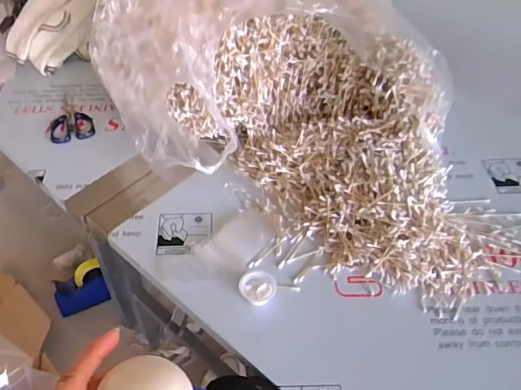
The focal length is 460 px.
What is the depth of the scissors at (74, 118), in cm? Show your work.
Edges: (62, 108), (94, 135)
Physical size parallel to the image plane ≈ 9.0 cm
Apparent size = √((94 − 62)² + (135 − 108)²) = 42 px
Depth = focal length × physical size ÷ apparent size = 460 × 9.0 ÷ 42 = 98.6 cm
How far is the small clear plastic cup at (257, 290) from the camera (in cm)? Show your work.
Edges: (237, 287), (277, 287)
Physical size parallel to the image plane ≈ 6.1 cm
Apparent size = 277 − 237 = 40 px
Depth = focal length × physical size ÷ apparent size = 460 × 6.1 ÷ 40 = 70.2 cm
